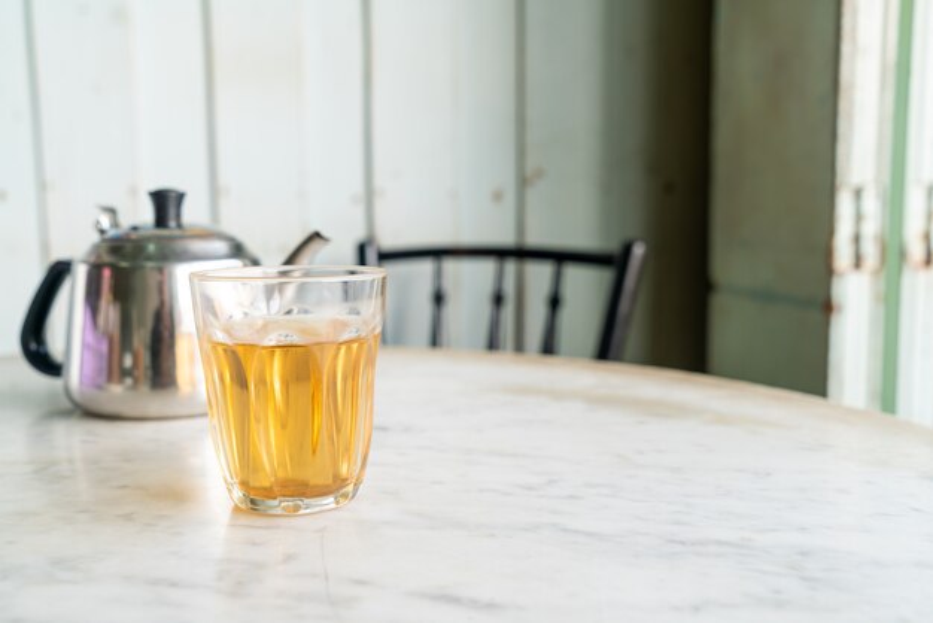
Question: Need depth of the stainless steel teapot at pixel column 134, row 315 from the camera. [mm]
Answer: 863 millimetres

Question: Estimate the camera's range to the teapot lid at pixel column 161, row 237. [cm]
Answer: 87.8 centimetres

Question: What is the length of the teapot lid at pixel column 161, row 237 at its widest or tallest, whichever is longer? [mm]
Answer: 92 millimetres

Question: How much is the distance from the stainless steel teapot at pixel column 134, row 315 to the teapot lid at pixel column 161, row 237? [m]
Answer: 0.053 metres

